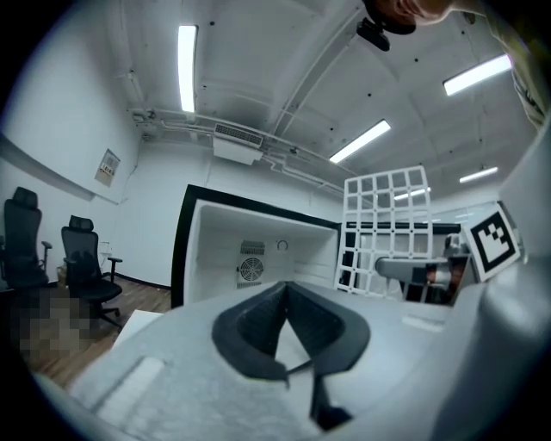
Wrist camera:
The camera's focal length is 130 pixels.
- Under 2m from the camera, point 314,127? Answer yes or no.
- no
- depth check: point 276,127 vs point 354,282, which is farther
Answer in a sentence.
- Of point 276,127 and point 354,282, the more distant from the viewpoint is point 276,127.
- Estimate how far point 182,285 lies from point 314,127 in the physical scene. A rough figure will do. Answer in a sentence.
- As the crow flies, point 314,127 to point 182,285 is 3.2m.
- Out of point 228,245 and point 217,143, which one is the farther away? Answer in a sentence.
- Looking at point 228,245 and point 217,143, the one further back is point 217,143.
